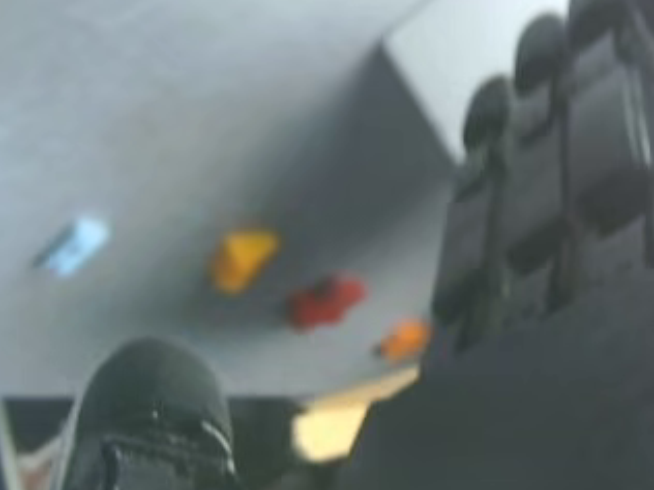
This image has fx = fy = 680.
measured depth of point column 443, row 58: 31.7 centimetres
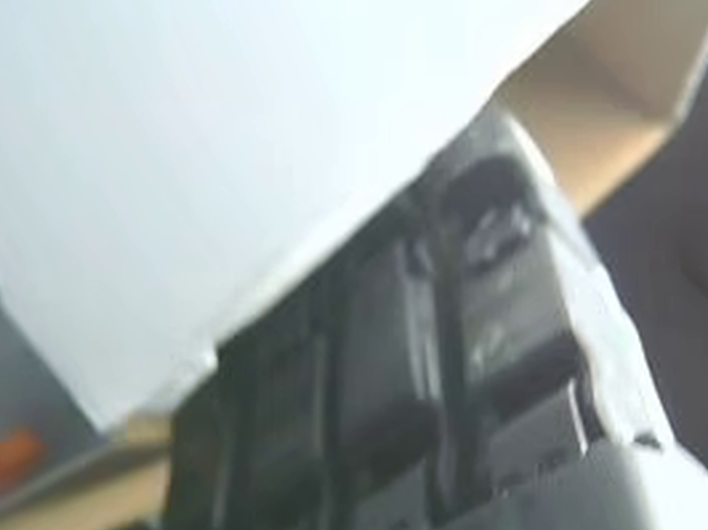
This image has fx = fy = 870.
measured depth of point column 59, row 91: 14.9 centimetres
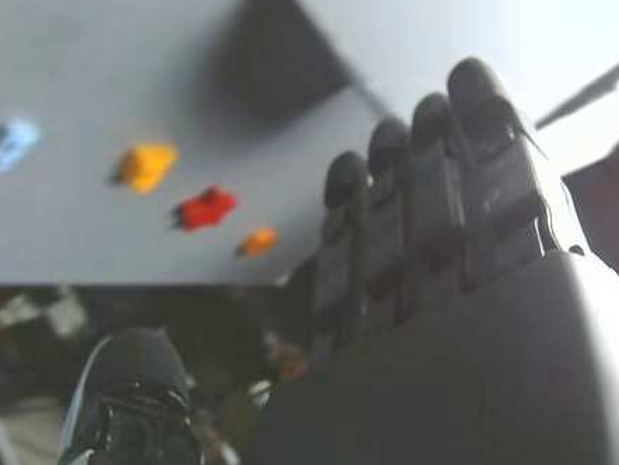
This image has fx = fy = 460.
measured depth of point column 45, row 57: 26.2 centimetres
